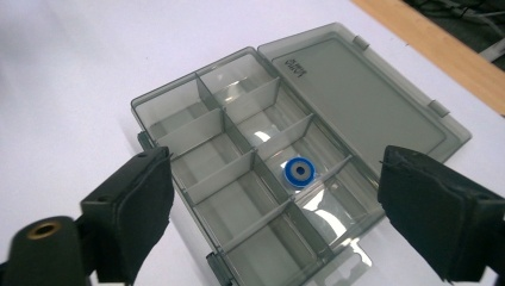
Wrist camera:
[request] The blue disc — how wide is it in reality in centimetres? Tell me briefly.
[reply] Close to 2.9 cm.
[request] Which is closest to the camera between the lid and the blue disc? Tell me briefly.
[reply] The blue disc is nearer the lens.
